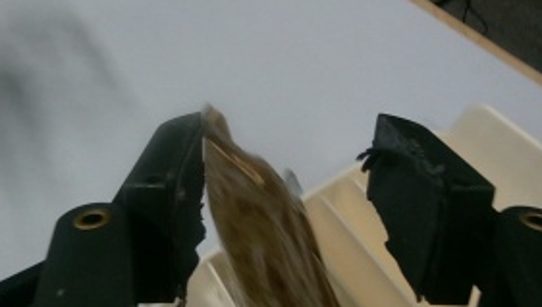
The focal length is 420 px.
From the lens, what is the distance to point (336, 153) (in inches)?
14.03

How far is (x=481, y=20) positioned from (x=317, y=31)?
1.236 m

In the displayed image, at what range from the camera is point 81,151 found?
353mm

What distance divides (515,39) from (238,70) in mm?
1310

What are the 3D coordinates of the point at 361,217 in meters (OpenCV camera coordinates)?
(0.055, 0.038, 0.260)

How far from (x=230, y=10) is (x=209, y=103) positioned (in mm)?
140

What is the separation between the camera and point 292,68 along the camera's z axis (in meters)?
0.413

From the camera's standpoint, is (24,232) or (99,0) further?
(99,0)

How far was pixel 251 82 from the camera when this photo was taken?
1.318 ft

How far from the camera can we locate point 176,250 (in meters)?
0.077

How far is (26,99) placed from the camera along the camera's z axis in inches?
15.20

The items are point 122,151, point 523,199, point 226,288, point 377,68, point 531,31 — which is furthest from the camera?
point 531,31

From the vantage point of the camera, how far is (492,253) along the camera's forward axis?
0.075 m

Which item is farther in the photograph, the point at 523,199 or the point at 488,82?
the point at 488,82

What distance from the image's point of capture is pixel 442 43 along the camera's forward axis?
1.432 ft

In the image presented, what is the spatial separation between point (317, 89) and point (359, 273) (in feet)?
0.663

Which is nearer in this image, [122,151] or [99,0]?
[122,151]

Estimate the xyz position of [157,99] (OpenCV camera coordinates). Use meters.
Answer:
(-0.107, -0.051, 0.387)

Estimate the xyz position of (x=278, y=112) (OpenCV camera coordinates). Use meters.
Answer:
(0.007, -0.037, 0.380)

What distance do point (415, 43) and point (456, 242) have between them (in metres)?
0.398

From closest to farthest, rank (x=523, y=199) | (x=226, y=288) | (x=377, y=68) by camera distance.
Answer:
(x=226, y=288), (x=523, y=199), (x=377, y=68)

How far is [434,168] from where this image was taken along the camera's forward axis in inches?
3.14

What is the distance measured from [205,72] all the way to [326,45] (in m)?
0.129
